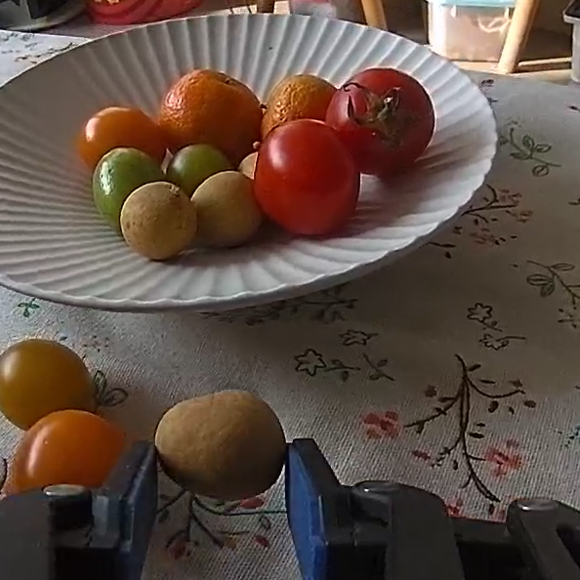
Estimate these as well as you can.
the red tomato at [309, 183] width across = 3.4cm.
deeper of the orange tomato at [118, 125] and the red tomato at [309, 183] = The orange tomato.
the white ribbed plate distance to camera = 25.9cm.
